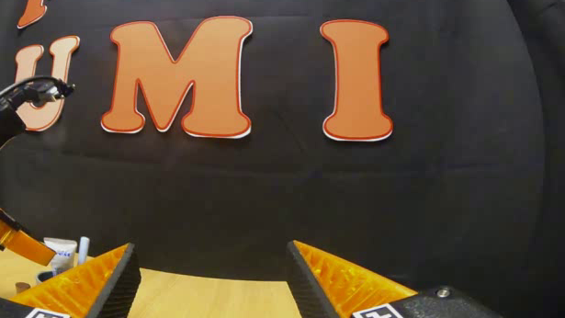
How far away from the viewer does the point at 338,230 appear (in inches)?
23.78

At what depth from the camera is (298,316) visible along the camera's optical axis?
45.7 centimetres

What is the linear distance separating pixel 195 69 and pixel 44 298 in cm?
59.9

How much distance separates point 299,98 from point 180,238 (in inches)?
16.88

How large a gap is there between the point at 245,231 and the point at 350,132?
0.314 m

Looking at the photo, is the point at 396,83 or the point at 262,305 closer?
the point at 262,305

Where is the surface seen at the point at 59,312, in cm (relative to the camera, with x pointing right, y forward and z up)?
(-7.1, 6.8, -6.7)

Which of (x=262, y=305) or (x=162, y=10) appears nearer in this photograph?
(x=262, y=305)

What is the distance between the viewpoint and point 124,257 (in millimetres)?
123

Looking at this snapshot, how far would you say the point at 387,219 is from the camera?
59.7cm

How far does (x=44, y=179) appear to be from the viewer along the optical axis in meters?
0.615

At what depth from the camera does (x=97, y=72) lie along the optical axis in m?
0.600

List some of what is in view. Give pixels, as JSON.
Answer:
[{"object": "toothpaste", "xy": [62, 253]}]

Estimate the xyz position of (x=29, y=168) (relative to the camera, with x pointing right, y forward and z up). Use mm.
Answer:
(-707, 616, -61)

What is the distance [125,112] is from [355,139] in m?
0.517

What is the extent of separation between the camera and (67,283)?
0.088 meters

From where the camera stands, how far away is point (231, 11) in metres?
0.581
